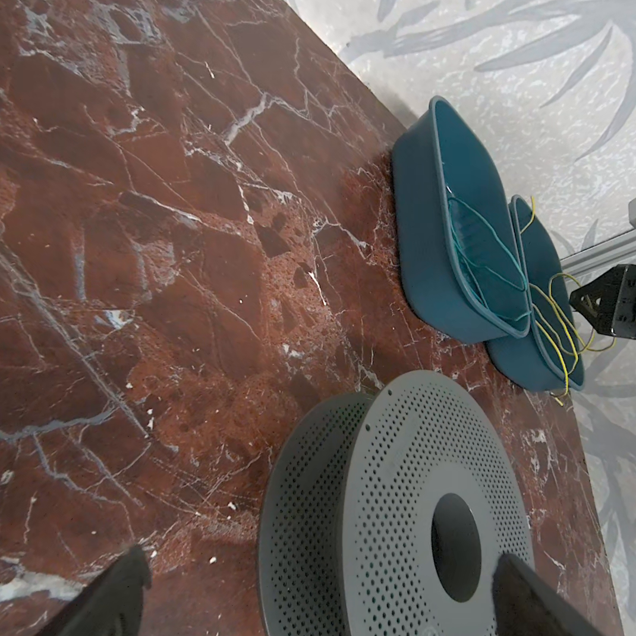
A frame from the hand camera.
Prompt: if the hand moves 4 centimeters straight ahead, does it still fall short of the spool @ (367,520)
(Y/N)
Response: Y

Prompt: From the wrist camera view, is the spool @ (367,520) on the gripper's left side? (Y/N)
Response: N

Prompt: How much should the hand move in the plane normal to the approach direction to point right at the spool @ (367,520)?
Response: 2.5 centimeters to the right, 6.6 centimeters down

